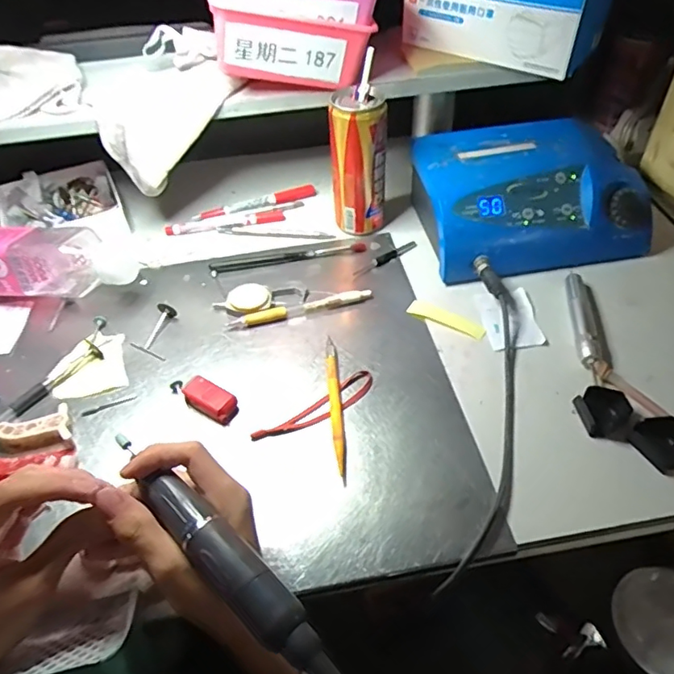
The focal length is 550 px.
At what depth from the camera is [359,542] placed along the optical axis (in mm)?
374

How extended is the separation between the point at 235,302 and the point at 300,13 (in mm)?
280

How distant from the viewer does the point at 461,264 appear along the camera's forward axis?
53.2 centimetres

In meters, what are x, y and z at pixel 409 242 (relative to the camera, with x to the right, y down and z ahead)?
(0.078, -0.102, 0.589)

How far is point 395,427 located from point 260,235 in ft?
0.92

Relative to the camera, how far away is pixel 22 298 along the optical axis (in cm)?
52.9

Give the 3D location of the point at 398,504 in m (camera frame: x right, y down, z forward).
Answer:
(0.044, 0.119, 0.391)

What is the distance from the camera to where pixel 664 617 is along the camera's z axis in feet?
1.40

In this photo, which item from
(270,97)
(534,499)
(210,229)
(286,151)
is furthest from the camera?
(286,151)

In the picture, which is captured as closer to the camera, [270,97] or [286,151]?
[270,97]

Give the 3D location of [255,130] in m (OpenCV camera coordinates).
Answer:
(-0.090, -0.229, 0.606)

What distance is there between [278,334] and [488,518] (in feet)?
0.78

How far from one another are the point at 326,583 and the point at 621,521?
20.9 cm

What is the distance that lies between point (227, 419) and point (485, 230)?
0.30 m

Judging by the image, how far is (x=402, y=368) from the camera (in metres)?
0.47

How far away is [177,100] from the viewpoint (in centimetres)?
54.9

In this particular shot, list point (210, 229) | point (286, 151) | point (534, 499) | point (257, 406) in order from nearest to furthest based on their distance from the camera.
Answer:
point (534, 499) < point (257, 406) < point (210, 229) < point (286, 151)

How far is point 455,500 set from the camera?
1.281ft

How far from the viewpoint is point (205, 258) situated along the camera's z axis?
58.4 cm

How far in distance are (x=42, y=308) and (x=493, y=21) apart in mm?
517

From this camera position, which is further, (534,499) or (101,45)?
(101,45)

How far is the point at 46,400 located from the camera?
0.46 m

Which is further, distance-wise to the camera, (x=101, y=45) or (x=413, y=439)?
(x=101, y=45)
